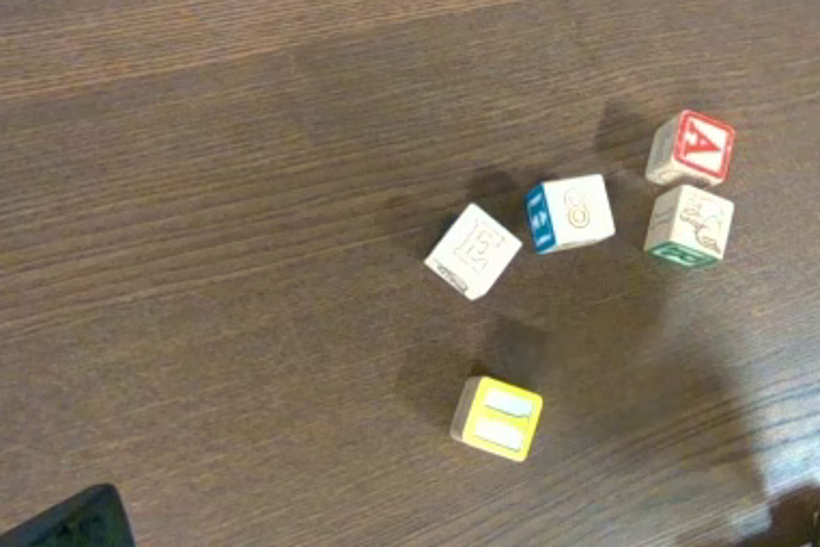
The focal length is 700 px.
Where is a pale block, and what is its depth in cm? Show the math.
Position in the image: (694, 216)
Edges: (653, 217), (728, 236)
Size in pixels = √((728 - 653)² + (236 - 217)²) = 77 px
Real size ≈ 3.8 cm
Depth = focal length · real size / size in pixels = 700 · 3.8 / 77 = 34.5 cm
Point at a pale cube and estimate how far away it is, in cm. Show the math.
Position in the image: (472, 253)
Edges: (450, 284), (497, 223)
Size in pixels = √((497 - 450)² + (284 - 223)²) = 77 px
Real size ≈ 3.5 cm
Depth = focal length · real size / size in pixels = 700 · 3.5 / 77 = 31.8 cm
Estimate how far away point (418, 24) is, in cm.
36.2
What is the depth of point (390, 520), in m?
0.318
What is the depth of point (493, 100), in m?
0.364
